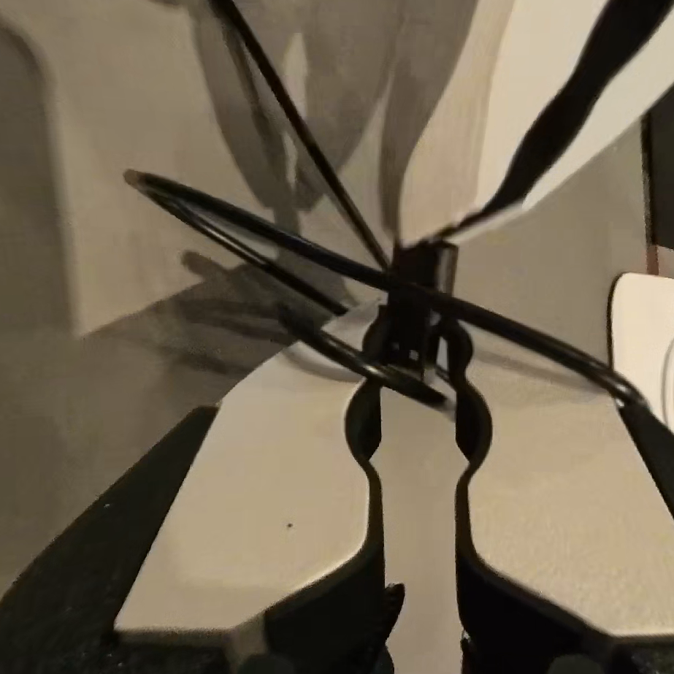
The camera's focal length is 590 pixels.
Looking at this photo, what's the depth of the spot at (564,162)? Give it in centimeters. Roughly 10.7cm.
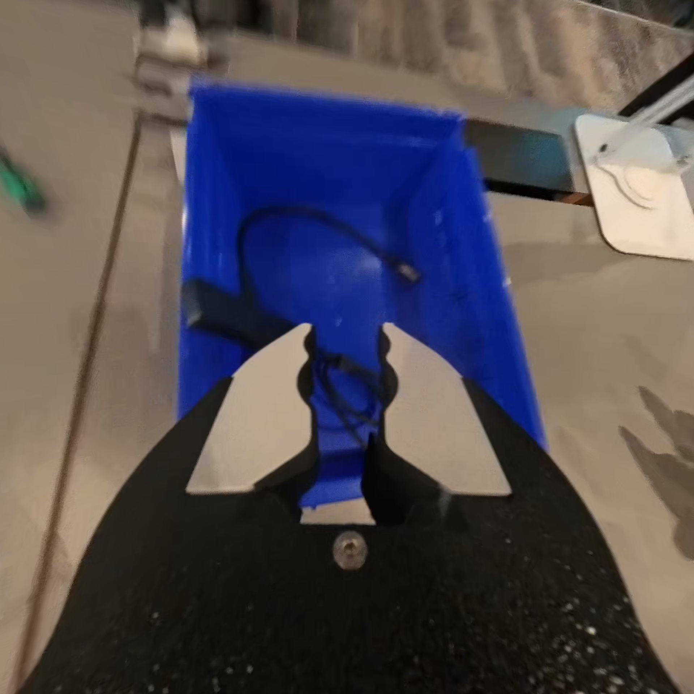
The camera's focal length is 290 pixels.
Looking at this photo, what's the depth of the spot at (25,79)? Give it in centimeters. Roughly 27.8cm.
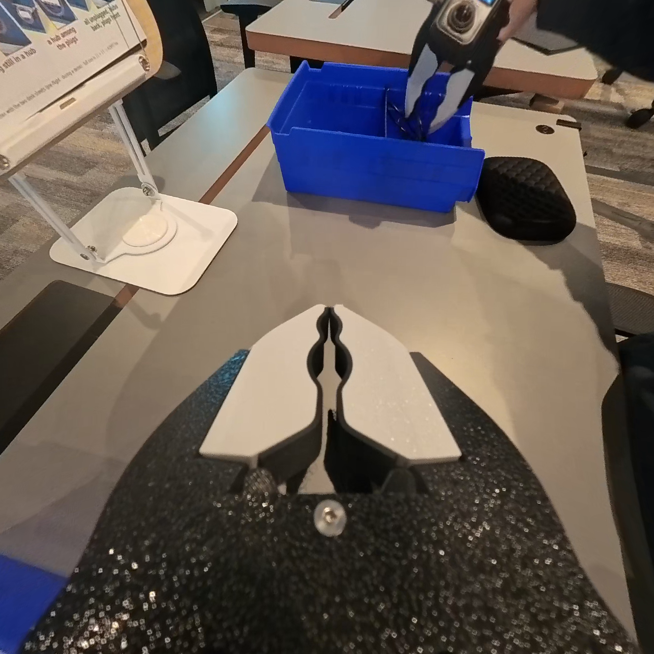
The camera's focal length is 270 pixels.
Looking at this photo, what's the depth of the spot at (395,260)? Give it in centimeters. Roughly 38.5cm.
